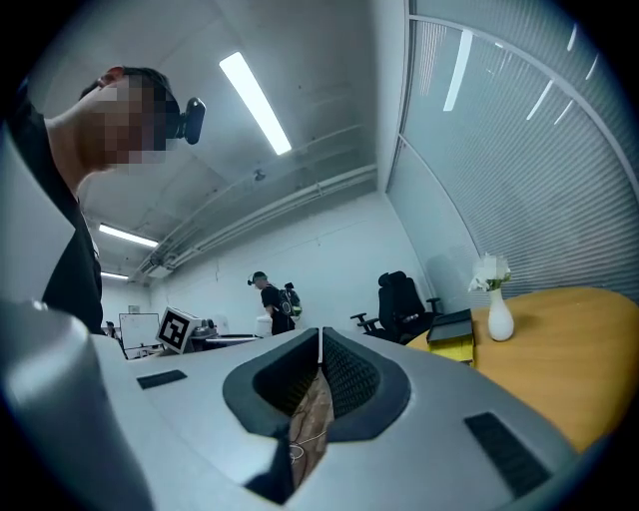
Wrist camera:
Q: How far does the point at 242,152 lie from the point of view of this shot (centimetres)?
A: It's about 207.4 centimetres away.
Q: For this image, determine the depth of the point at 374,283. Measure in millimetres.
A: It's 2207 millimetres away.
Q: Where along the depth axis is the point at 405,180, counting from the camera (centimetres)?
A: 154.1 centimetres, roughly.
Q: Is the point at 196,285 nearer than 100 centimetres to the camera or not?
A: no
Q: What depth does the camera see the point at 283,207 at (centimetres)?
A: Approximately 242.2 centimetres.
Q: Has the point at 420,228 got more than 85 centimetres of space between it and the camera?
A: yes
